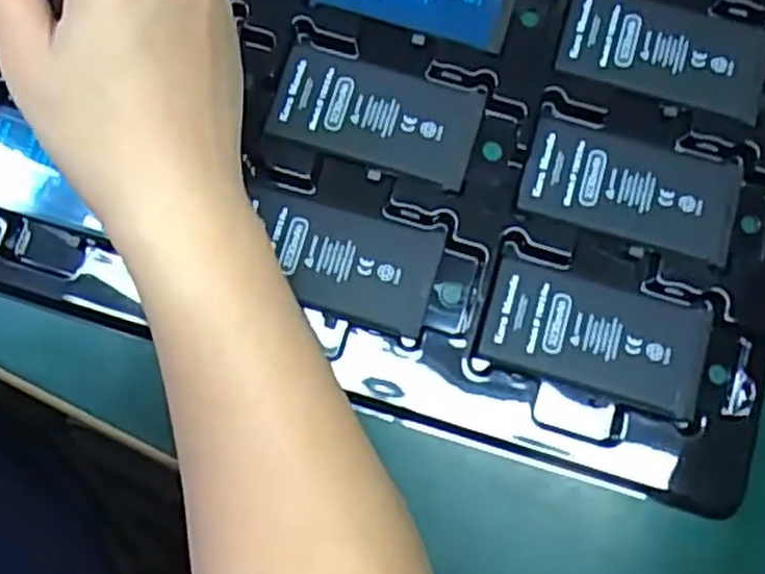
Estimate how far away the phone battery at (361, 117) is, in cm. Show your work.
Edge pixels: (279, 85), (474, 144)
Actual size ≈ 8.5 cm
Size in pixels = √((474 − 279)² + (144 − 85)²) = 204 px
Focal length ≈ 800 px
Distance from the camera = focal length × actual size / size in pixels = 800 × 8.5 / 204 = 33.3 cm
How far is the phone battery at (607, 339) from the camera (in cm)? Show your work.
Edge pixels: (485, 312), (703, 373)
Actual size ≈ 8.9 cm
Size in pixels = √((703 − 485)² + (373 − 312)²) = 226 px
Distance from the camera = focal length × actual size / size in pixels = 800 × 8.9 / 226 = 31.5 cm
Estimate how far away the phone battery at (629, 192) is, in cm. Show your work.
Edge pixels: (525, 163), (735, 217)
Actual size ≈ 8.8 cm
Size in pixels = √((735 − 525)² + (217 − 163)²) = 217 px
Distance from the camera = focal length × actual size / size in pixels = 800 × 8.8 / 217 = 32.4 cm
